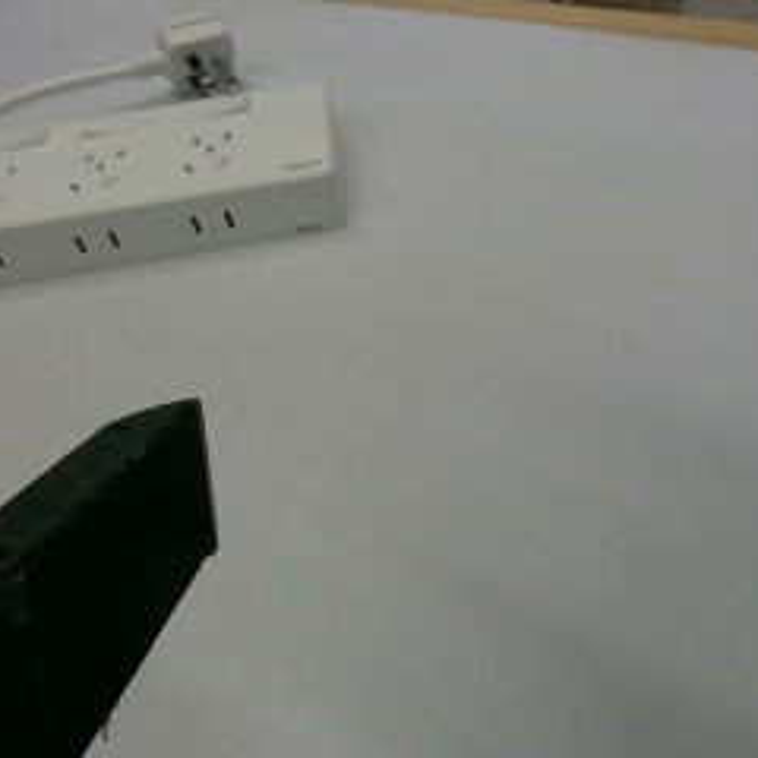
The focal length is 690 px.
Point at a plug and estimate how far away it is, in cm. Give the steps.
Location: (194, 39)
Opposite edges: (164, 63), (232, 47)
Apparent span = √((232 - 164)² + (63 - 47)²) = 70 px
Real span ≈ 3.5 cm
Depth = focal length × real span / apparent span = 690 × 3.5 / 70 = 34.5 cm
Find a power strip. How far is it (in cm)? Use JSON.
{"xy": [48, 200], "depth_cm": 25.7}
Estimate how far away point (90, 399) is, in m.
0.216
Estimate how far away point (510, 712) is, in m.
0.141
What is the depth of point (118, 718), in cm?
14.6
